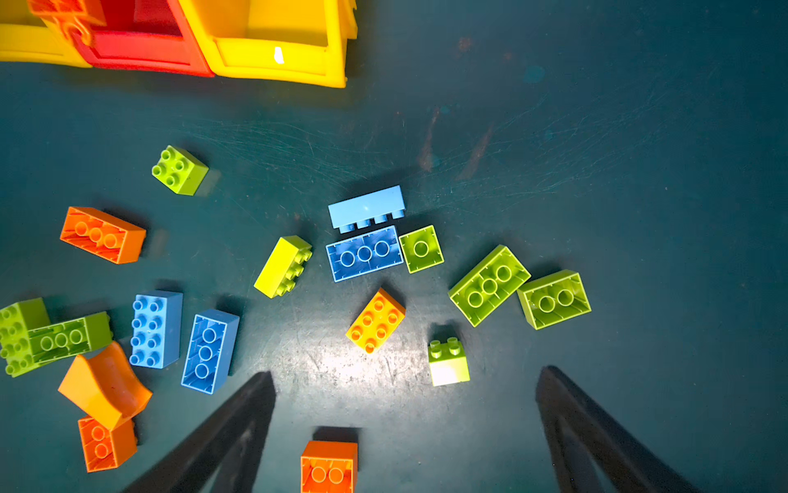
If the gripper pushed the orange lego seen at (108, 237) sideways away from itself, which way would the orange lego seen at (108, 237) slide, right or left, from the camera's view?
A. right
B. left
B.
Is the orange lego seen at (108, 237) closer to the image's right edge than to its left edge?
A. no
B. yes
A.
